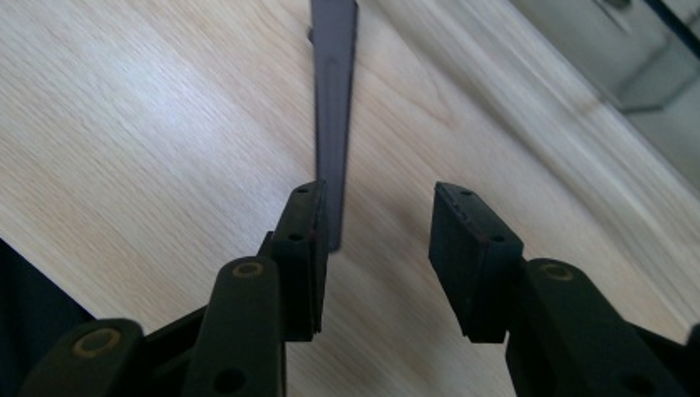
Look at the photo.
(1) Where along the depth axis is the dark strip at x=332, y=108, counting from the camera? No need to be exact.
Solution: 4 in
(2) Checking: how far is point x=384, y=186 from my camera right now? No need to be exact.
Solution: 5 in
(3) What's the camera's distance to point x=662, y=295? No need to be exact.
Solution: 5 in
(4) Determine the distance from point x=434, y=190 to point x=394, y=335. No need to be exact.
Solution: 2 in
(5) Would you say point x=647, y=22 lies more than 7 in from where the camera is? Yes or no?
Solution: no
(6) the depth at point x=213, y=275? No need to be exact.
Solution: 5 in
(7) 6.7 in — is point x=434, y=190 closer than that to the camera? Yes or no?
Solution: yes
